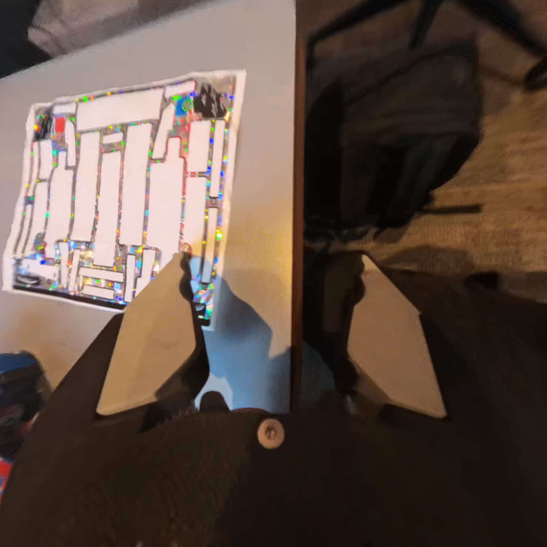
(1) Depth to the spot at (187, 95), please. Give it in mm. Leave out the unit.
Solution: 153
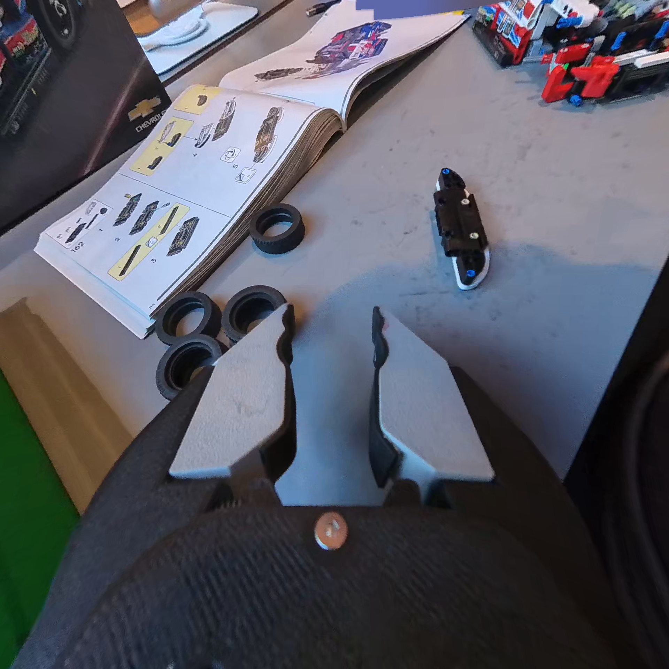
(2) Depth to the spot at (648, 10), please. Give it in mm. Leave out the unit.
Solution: 229
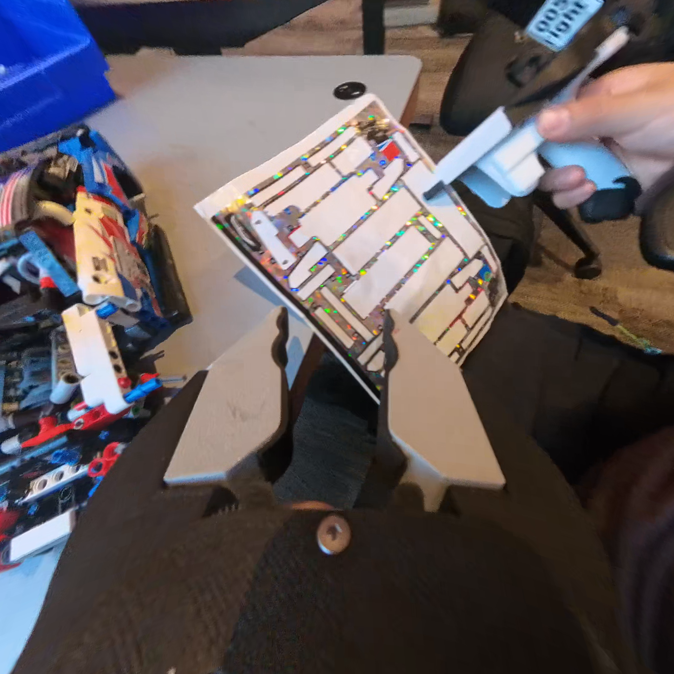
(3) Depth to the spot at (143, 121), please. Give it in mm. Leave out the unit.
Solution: 317
